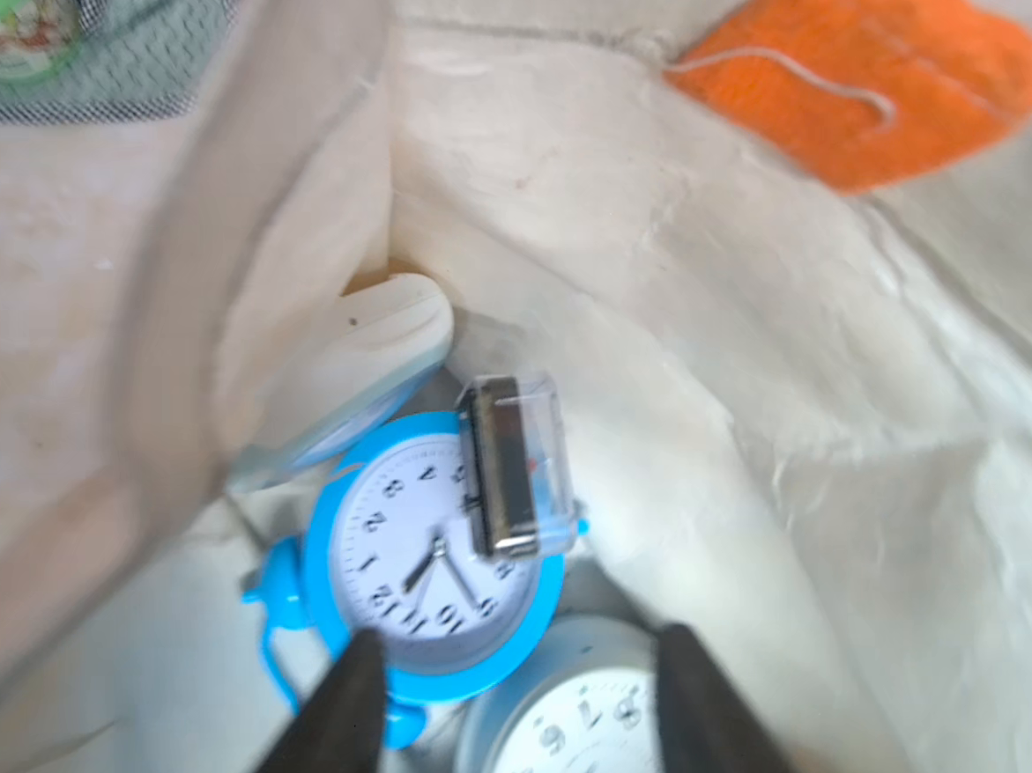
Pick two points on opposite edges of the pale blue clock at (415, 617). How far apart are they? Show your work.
Physical size ~ 9.5 cm
Endpoints: (322, 494), (475, 695)
Size in pixels = sqrt((475 - 322)**2 + (695 - 494)**2) = 253 px
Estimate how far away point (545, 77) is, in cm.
10.8
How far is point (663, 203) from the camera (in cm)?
13.2
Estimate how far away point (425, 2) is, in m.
0.091
